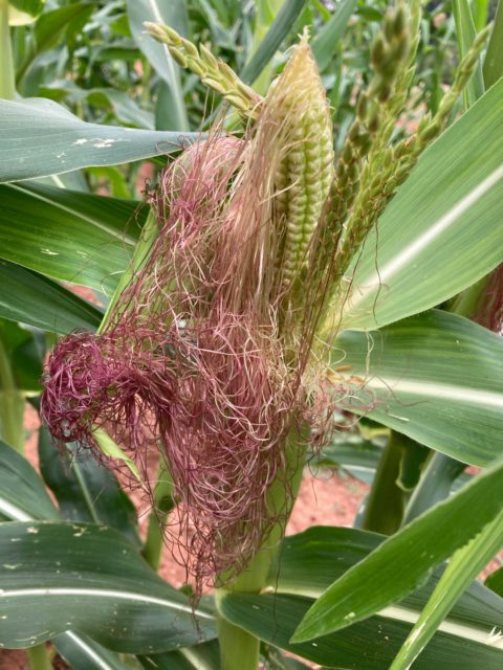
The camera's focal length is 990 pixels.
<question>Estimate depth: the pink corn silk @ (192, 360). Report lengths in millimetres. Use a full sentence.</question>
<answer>The pink corn silk @ (192, 360) has a depth from the camera of 499 millimetres.</answer>
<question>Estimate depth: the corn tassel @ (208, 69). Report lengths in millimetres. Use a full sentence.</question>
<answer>The corn tassel @ (208, 69) has a depth from the camera of 449 millimetres.</answer>
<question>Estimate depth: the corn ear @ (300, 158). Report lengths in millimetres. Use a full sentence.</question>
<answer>The corn ear @ (300, 158) has a depth from the camera of 458 millimetres.</answer>
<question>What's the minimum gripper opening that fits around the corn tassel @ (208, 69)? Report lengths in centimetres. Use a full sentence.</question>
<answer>The breadth of the corn tassel @ (208, 69) is about 1.2 centimetres.</answer>
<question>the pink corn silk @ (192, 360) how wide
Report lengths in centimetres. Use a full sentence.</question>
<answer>To fit around the pink corn silk @ (192, 360), the fingers should spread 12.6 centimetres.</answer>
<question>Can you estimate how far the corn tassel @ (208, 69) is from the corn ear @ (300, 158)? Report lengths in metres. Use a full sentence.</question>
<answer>Between the corn ear @ (300, 158) and the corn tassel @ (208, 69), the distance is 0.058 metres.</answer>
